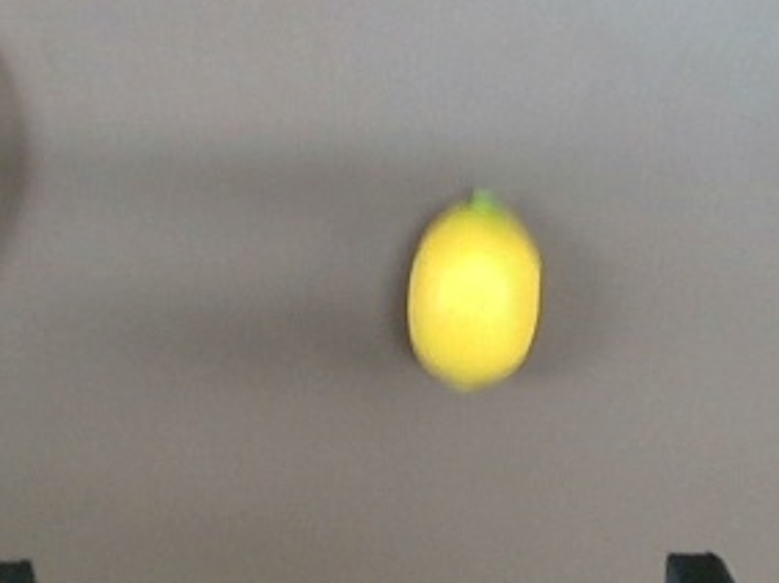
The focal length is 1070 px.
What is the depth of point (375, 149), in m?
0.521
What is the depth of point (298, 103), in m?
0.521
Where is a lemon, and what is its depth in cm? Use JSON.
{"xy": [477, 262], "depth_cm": 46.3}
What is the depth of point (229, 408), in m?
0.553
